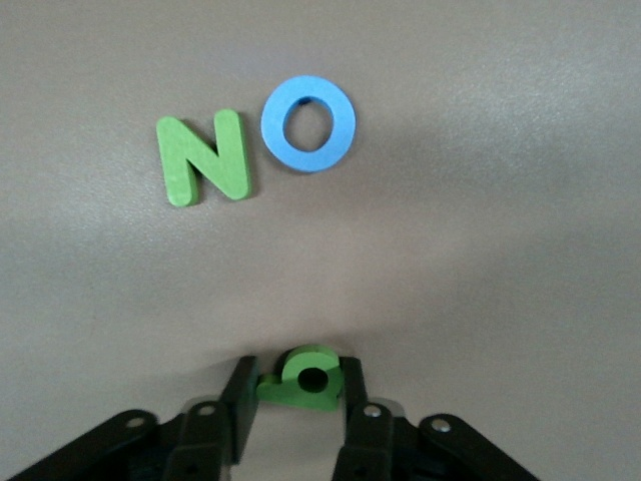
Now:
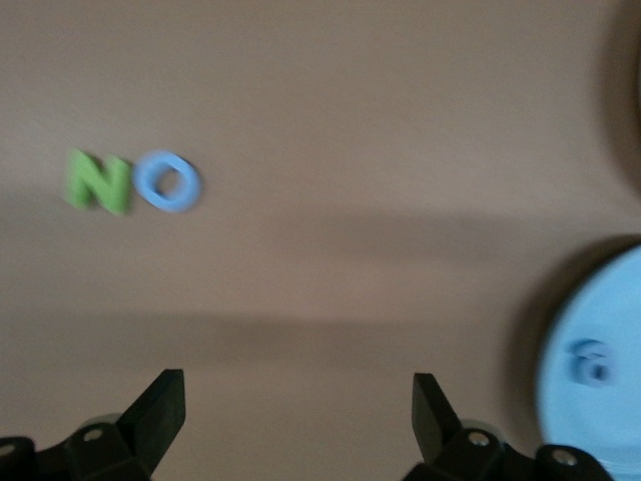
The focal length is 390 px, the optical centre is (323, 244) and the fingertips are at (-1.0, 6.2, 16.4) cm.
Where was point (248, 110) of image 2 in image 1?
out of view
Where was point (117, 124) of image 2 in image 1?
[217, 60]
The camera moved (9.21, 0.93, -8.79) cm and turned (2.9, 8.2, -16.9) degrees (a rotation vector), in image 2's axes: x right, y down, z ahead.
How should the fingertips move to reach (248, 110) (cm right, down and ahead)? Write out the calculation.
In image 1: out of view, so can't triangulate
Depth by eye ≈ 23.3 cm
Right of the camera = (x - centre x) × depth / focal length = (248 - 323) × 23.3 / 390 = -4.5 cm
Down from the camera = (y - centre y) × depth / focal length = (110 - 244) × 23.3 / 390 = -8.0 cm
From the fingertips = (right, down, depth) - fingertips = (-4.5, -8.0, 23.3) - (-1.0, 6.2, 16.4) = (-3.5, -14.2, 6.9) cm
Between the fingers? no
